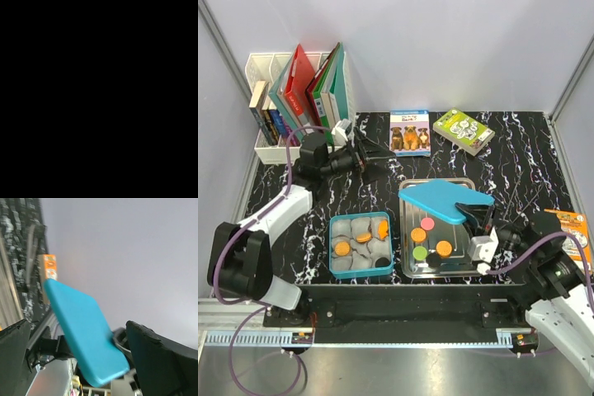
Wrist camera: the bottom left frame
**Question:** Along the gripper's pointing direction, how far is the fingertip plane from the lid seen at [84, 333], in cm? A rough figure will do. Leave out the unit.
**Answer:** 5

